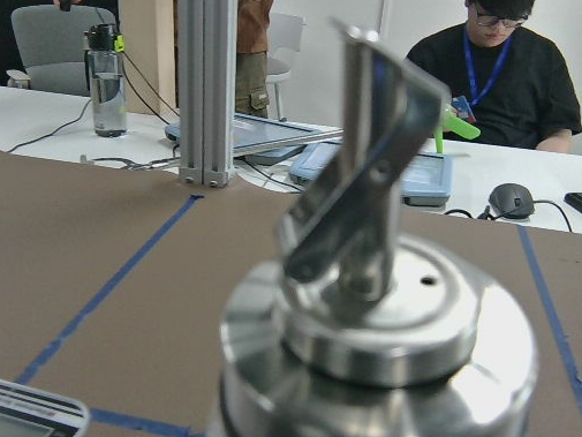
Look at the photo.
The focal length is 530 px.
Question: Estimate the real-world distance between the spot at pixel (188, 19) and the spot at pixel (150, 193).
A: 19.8 inches
B: 13.0 inches
C: 8.5 inches
Answer: C

Question: Order the spot at pixel (559, 129) and the spot at pixel (25, 248) by distance to the camera: which is closest?
A: the spot at pixel (25, 248)
B: the spot at pixel (559, 129)
Answer: A

Question: What's the camera's distance to the spot at pixel (188, 19)?
A: 49.7 inches
B: 23.7 inches
C: 11.3 inches
Answer: B

Question: Does the spot at pixel (150, 193) lie beyond 18 inches of the camera?
A: Yes
B: No
Answer: A

Question: Please determine whether the spot at pixel (76, 247) is closer to the camera than the spot at pixel (569, 85).
A: No
B: Yes
Answer: B

Question: Tell me the distance from the viewpoint to the spot at pixel (494, 266).
A: 14.7 inches
B: 22.0 inches
C: 9.8 inches
Answer: B

